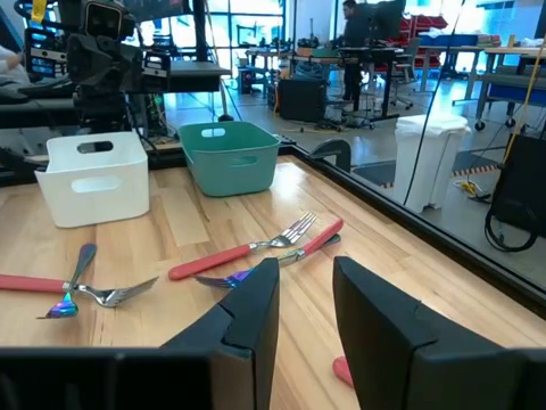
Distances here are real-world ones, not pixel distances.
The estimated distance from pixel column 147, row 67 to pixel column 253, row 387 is 0.6 m.
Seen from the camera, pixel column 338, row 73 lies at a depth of 5.2 m.
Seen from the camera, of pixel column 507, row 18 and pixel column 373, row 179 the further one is pixel column 507, row 18.
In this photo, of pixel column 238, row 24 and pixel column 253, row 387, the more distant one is pixel column 238, row 24.
